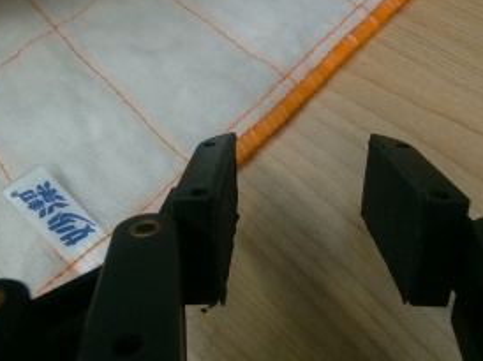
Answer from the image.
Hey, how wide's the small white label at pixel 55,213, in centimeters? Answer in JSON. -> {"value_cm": 1.4}
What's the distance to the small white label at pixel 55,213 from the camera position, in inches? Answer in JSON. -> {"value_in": 4.8}
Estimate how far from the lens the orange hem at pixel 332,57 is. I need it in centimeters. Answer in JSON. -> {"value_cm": 14.5}
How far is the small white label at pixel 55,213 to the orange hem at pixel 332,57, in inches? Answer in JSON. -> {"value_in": 4.4}
